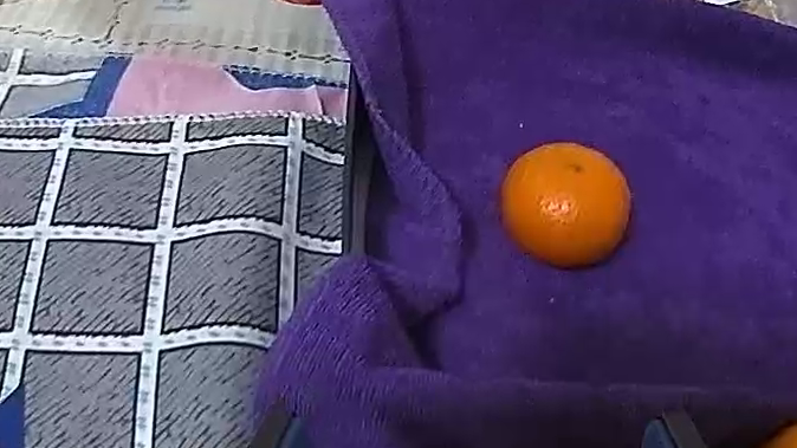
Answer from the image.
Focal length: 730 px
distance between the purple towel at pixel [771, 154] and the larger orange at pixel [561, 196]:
14.3 cm
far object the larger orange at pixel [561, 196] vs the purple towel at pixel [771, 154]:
the purple towel
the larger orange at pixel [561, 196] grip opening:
4.2 cm
